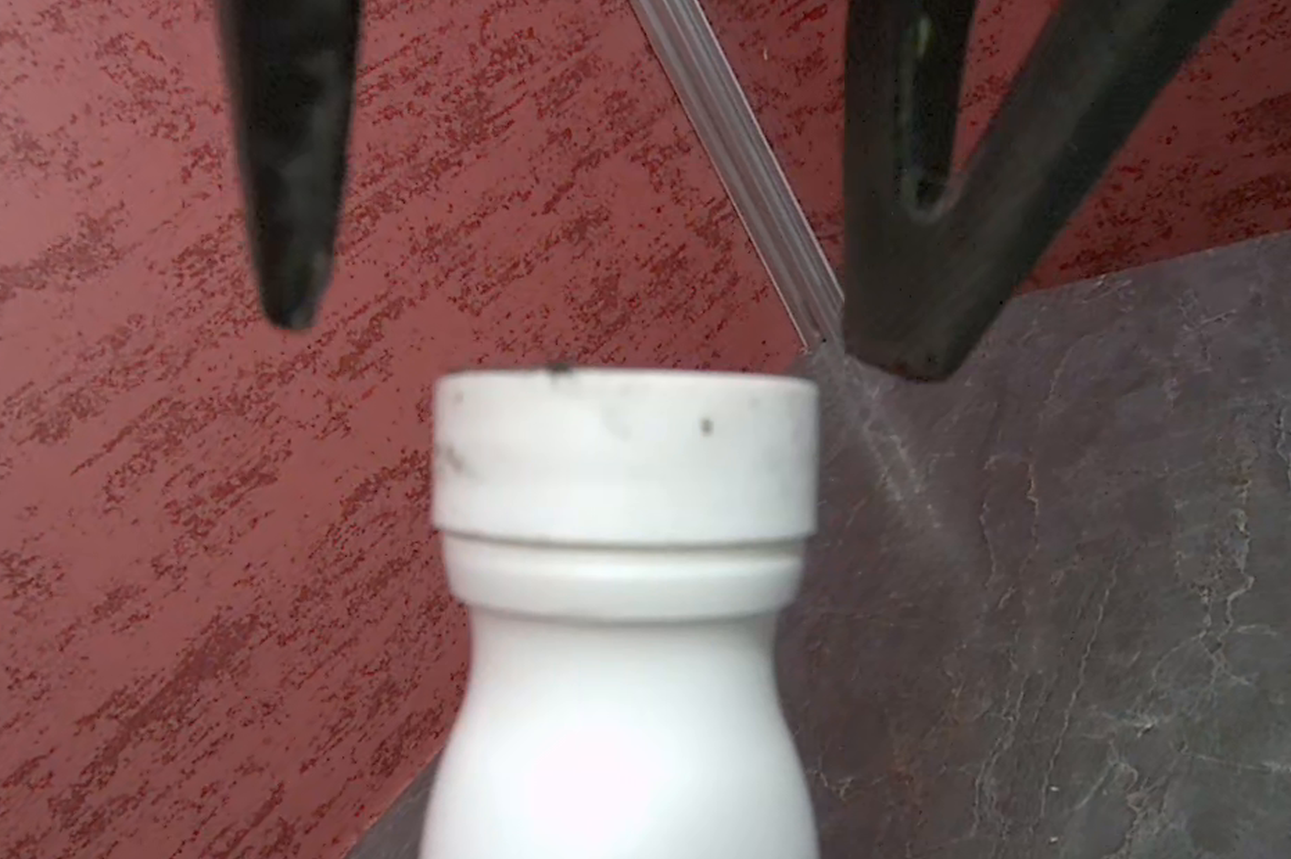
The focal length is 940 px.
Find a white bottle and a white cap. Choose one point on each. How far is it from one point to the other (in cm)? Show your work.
White bottle: pixel (617, 851), depth ≈ 6.7 cm
White cap: pixel (590, 457), depth ≈ 6.5 cm
Offset across the image ≈ 2.6 cm
Depth offset = 6.7 − 6.5 = 0.2 cm
Total distance = √(offset across the image² + depth offset²) = √(2.6² + 0.2²) = 2.6 cm
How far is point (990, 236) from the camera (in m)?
0.08
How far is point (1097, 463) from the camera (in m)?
0.42
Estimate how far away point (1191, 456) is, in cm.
38.4
